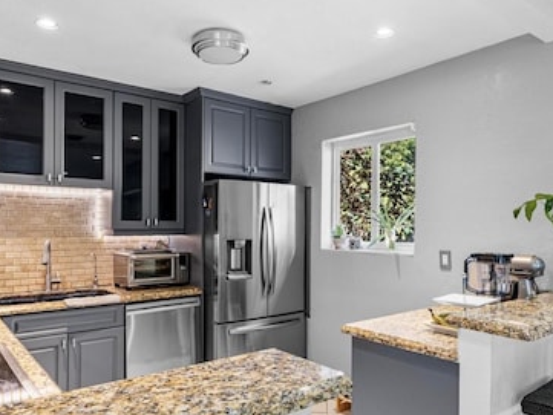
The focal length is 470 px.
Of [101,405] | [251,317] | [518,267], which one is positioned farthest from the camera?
[251,317]

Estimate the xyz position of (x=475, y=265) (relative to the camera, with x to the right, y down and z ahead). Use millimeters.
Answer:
(1027, 303, 2447)

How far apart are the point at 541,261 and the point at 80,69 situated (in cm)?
308

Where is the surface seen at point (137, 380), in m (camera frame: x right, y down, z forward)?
(-0.26, 0.33, 0.88)

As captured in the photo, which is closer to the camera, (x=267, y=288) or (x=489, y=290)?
(x=489, y=290)

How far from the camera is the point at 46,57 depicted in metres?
2.99

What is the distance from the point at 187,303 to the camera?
354cm

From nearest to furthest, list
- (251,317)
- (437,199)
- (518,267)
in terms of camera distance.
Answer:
(518,267) → (437,199) → (251,317)

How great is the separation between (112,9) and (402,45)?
160 centimetres

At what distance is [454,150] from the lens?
9.81 ft

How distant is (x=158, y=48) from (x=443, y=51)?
1708mm

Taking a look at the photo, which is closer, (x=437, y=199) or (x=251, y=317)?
(x=437, y=199)

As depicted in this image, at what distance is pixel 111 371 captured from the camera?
10.4ft

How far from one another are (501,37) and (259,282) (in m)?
2.31

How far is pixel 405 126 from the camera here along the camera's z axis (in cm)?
331

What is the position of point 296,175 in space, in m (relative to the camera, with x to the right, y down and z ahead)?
(0.17, -0.28, 4.17)

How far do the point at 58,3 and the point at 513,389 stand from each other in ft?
8.62

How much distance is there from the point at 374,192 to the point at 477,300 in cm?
149

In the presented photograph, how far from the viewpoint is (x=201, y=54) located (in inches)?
105

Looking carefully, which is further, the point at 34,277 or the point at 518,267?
the point at 34,277

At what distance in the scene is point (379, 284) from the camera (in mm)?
3412

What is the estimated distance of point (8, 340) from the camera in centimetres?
210

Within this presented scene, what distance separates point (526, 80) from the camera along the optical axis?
2.66m
